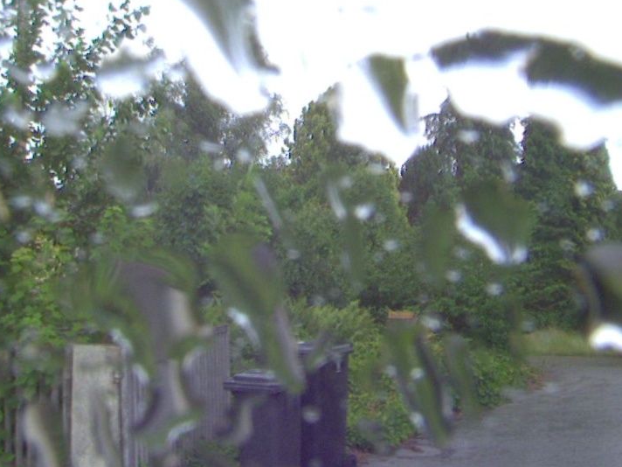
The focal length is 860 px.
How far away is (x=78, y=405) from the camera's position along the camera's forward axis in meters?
5.62

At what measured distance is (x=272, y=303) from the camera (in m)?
11.2

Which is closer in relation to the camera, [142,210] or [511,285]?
[142,210]

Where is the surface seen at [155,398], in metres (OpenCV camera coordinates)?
(-1.10, 1.12, 5.95)

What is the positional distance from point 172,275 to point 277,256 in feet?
5.69

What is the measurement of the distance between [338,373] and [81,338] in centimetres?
189

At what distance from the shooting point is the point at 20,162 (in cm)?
672

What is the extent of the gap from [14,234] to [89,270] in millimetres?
824

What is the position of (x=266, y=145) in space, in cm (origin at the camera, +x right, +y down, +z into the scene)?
(-223, -404, 4189)

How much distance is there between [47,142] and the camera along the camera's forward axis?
664cm

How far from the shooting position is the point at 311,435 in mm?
6243

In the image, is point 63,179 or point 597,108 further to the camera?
point 597,108

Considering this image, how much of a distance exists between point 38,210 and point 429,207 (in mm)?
25768

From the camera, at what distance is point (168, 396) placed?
20.1ft

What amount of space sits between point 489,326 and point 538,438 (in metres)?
10.8

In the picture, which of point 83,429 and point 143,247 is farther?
point 143,247

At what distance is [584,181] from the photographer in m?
39.6

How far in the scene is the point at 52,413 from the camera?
5.72 m

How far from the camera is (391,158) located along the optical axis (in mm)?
33316

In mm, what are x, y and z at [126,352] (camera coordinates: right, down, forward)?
(-1231, 762, 5611)

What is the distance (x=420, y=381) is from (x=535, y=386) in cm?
452

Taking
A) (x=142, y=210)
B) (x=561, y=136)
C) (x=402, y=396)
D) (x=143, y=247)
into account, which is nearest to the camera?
(x=143, y=247)

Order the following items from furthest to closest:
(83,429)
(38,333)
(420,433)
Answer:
(420,433)
(38,333)
(83,429)
